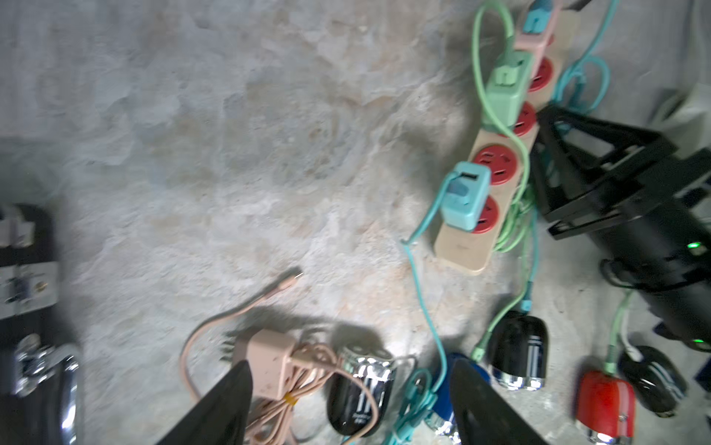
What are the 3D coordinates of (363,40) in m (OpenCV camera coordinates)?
(0.012, -0.164, 0.234)

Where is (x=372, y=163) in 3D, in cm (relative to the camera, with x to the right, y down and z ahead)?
(2.1, -5.7, 23.8)

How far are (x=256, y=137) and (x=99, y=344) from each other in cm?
20.3

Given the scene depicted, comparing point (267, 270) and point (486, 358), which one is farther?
point (486, 358)

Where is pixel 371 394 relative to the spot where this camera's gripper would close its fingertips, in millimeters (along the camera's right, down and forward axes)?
(18, 84, 119)

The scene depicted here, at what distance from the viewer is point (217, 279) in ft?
0.724

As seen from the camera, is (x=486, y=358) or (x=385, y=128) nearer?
(x=385, y=128)

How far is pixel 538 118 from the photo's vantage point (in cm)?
22.1

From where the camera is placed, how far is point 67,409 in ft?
0.582

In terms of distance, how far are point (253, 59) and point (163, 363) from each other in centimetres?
25.8

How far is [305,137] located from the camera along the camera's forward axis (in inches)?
8.89

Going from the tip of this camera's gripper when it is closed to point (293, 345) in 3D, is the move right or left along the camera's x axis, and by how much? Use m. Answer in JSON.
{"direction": "left", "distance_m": 0.048}

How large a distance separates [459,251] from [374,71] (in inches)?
6.97

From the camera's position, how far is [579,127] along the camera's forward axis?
0.700 feet

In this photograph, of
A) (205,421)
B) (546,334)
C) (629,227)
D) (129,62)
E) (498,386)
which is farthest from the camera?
(498,386)

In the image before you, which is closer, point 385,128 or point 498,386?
point 385,128

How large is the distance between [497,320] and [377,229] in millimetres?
160

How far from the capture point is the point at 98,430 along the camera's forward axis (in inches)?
7.84

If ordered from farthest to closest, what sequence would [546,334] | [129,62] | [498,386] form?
[498,386]
[546,334]
[129,62]

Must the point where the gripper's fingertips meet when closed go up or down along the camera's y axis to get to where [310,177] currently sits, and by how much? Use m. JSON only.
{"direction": "up", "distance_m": 0.092}

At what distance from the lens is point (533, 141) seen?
0.230 metres

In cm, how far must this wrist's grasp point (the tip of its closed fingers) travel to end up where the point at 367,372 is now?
13.7

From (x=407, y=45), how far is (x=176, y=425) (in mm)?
296

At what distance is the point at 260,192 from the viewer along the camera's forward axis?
224 mm

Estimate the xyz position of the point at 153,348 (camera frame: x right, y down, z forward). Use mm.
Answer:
(-170, 98, 213)

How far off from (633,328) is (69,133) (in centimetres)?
62.1

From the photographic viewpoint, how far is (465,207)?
193 millimetres
